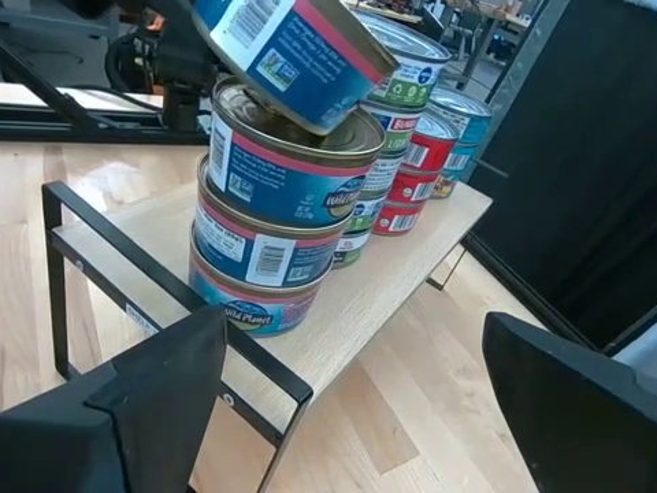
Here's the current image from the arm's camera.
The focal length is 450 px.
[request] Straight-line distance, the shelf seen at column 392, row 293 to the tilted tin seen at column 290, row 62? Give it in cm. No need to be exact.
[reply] 21 cm
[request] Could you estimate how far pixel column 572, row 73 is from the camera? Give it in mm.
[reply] 1365 mm
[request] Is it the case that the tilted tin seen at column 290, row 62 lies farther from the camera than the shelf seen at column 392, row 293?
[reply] no
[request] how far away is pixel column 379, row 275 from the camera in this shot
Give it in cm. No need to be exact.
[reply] 34 cm
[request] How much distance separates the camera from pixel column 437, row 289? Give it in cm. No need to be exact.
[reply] 60 cm
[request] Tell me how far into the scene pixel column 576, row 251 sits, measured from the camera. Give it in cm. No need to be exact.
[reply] 146 cm
